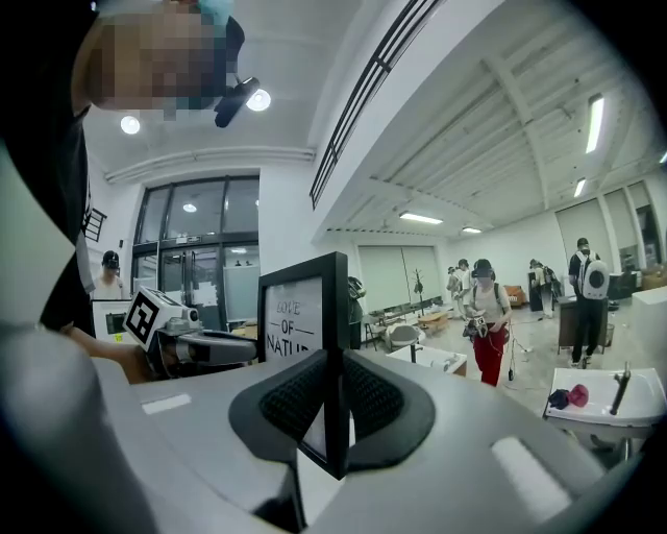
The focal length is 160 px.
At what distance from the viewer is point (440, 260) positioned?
4885 millimetres

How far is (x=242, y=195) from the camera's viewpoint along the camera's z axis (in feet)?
11.532

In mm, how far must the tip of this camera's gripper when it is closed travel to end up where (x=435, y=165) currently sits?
2618

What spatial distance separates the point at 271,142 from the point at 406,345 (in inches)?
203.80

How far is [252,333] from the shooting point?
261.1cm

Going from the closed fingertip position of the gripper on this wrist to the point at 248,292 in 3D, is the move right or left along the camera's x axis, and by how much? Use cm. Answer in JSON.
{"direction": "left", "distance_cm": 191.5}

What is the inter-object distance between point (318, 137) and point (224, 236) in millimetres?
3267

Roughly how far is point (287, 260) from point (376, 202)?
219.4 cm

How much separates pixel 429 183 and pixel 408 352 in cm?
249.6

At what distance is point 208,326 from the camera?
9.419 ft

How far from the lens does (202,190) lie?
317.0cm

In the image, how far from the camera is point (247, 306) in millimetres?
3243

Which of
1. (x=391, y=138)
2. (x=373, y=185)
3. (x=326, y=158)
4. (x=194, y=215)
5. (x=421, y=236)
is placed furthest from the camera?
(x=421, y=236)

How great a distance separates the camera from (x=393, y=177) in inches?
79.14

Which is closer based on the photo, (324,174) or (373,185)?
(373,185)

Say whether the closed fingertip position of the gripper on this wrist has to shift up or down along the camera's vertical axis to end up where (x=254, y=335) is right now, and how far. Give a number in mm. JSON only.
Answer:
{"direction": "down", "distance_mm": 1107}

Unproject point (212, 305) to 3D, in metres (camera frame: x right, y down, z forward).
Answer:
(-2.703, 0.742, 2.967)

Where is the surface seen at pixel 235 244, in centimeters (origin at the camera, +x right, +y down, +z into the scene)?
(-231.7, -63.4, 333.0)

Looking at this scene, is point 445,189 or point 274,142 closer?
point 445,189

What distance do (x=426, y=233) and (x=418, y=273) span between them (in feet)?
4.628

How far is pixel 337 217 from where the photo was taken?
2.597 metres

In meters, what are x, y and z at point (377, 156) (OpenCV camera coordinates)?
(0.430, -1.127, 1.327)

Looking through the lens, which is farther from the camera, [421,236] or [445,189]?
[421,236]

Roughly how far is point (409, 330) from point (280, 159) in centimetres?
484.2

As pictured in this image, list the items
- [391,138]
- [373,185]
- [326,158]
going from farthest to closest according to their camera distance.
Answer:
[326,158] > [373,185] > [391,138]

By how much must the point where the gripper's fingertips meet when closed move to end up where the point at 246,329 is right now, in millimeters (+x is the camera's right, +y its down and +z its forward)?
(-1621, 1016, 2529)

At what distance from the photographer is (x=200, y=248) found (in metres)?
3.026
